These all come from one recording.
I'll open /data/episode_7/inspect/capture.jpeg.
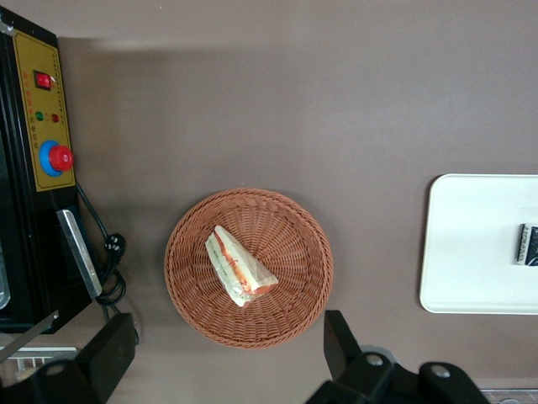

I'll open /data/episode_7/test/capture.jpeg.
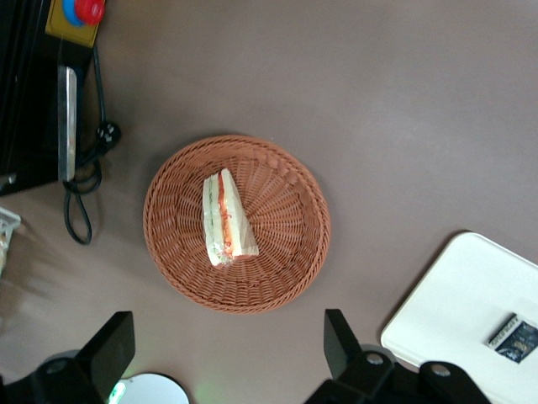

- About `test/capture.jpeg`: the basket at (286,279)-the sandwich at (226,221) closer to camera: the sandwich
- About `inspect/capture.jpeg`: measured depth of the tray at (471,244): 60.2cm
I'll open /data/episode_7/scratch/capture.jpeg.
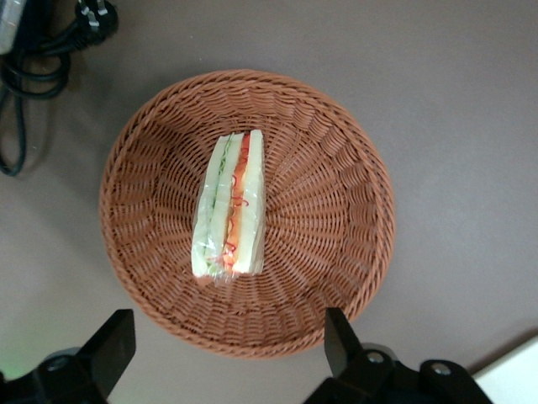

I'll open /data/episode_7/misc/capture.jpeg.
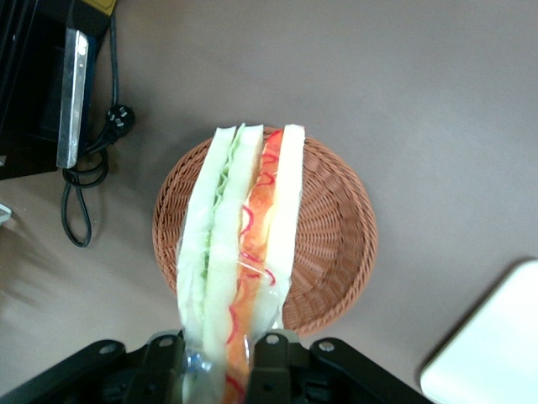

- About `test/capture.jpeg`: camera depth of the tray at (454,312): 57.4cm
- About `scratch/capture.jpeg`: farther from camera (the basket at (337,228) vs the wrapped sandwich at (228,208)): the basket
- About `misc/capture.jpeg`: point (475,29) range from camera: 39.1cm
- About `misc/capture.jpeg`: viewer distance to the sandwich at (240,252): 12.4cm
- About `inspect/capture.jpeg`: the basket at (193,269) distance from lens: 60.9cm
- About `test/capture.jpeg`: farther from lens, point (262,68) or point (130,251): point (130,251)
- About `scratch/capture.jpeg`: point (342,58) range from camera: 32.4cm
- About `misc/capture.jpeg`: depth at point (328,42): 41.0cm
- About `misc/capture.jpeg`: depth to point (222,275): 12.0cm
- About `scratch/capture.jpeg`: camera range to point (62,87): 35.0cm
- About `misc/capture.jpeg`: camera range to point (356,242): 42.8cm
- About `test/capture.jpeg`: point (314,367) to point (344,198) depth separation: 9.8cm
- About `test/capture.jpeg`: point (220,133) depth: 52.0cm
